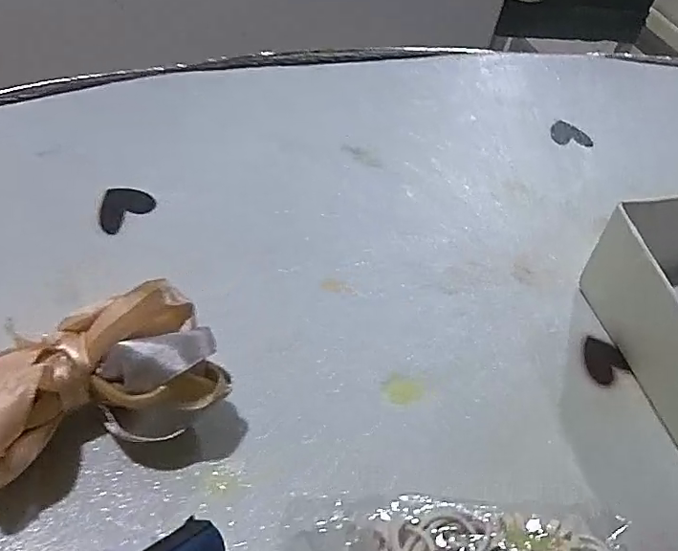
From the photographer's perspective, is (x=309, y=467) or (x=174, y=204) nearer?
(x=309, y=467)

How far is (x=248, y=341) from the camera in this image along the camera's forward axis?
0.901 feet

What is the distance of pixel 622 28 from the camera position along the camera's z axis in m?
1.33

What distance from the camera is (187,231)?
31.3 centimetres

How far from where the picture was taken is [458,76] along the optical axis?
17.08 inches

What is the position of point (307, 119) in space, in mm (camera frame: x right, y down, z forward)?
(-18, -84, 380)

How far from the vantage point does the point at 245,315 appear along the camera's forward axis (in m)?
0.28

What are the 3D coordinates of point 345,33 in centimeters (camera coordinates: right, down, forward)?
(0.1, -38.4, 109.4)

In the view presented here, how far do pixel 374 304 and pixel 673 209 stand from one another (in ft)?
0.47

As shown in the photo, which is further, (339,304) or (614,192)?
(614,192)

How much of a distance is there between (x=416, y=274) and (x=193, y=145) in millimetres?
134

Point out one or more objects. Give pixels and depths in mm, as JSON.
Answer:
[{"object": "table", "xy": [367, 200], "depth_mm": 340}, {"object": "peach ribbon", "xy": [71, 382], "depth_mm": 223}, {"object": "white box", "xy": [664, 324], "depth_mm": 258}]

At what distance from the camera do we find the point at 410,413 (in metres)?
0.26

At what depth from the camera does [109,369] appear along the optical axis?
0.725ft

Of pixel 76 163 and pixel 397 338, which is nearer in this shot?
pixel 397 338

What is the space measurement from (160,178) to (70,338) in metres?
0.12

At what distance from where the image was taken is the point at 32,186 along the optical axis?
323 mm

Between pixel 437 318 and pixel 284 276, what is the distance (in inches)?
2.60
